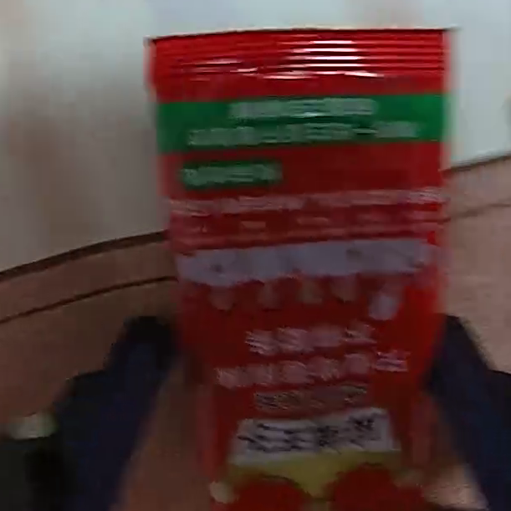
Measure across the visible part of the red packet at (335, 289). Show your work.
Real span ≈ 4.6 cm
Edge pixels: (179, 289), (439, 289)
Apparent span = 439 − 179 = 260 px
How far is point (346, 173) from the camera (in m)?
0.082
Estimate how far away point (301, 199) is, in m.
0.082
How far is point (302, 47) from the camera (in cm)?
7.5
